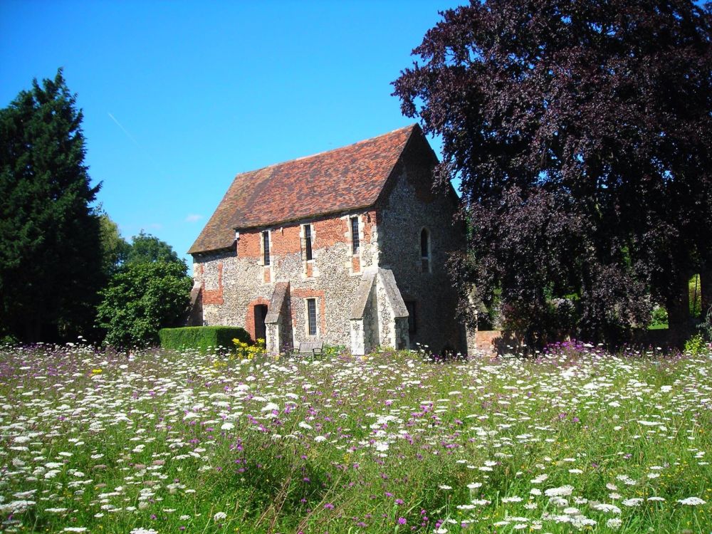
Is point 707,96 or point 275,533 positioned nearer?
point 275,533

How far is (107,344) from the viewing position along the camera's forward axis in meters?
24.0

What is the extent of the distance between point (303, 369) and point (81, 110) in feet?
82.1

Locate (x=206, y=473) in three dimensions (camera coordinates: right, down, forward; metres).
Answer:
(-1.45, 2.00, 5.25)

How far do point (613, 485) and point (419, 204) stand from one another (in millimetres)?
18330

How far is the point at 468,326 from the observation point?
20.3 meters

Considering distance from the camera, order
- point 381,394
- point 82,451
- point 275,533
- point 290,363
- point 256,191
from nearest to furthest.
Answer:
point 275,533, point 82,451, point 381,394, point 290,363, point 256,191

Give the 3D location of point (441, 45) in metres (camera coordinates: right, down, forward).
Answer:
(3.07, -7.93, 19.31)

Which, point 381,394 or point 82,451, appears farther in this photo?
point 381,394

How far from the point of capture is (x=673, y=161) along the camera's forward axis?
15.9m

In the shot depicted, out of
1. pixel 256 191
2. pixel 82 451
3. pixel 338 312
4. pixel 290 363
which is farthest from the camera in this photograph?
pixel 256 191

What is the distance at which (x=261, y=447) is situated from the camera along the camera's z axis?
547cm

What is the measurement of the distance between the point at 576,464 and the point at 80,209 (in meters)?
27.8

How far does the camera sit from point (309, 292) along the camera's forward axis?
2261 cm

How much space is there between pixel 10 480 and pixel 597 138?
1527 centimetres

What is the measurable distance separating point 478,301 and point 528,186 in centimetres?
462

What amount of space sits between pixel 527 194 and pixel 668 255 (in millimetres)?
4514

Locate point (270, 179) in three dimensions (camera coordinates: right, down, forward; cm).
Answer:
(-428, -442, 2717)

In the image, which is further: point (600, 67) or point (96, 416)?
point (600, 67)

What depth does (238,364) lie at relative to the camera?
460 inches

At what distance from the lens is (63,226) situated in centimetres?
2656

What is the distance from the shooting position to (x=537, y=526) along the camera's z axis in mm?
4281

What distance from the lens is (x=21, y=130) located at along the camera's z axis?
27.2 meters
